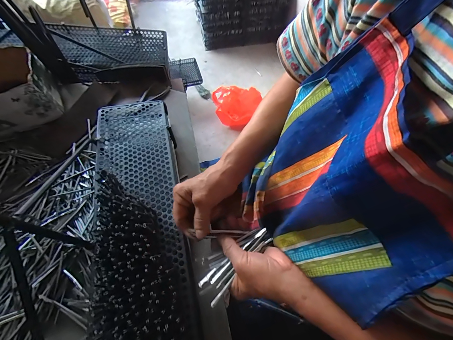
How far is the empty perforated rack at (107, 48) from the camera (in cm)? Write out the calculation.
Endpoints: (59, 49), (168, 55)
Real size ≈ 34.1 cm
Apparent size = √((168 - 59)² + (55 - 49)²) = 109 px
Focal length ≈ 210 px
Depth = focal length · real size / apparent size = 210 · 34.1 / 109 = 65.7 cm
